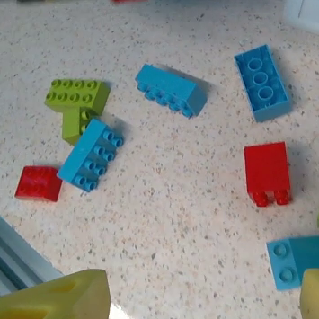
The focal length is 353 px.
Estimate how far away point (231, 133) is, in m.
0.318
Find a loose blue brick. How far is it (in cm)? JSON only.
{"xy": [263, 83], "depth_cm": 30.2}
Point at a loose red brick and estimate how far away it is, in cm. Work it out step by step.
Position in the image: (268, 172)
Edge pixels: (245, 177), (289, 173)
Apparent span = √((289 − 245)² + (177 − 173)²) = 44 px
Actual span ≈ 3.2 cm
Distance = focal length × actual span ÷ apparent span = 353 × 3.2 ÷ 44 = 25.7 cm
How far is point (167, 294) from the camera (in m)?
0.283
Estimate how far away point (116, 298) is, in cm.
29.4
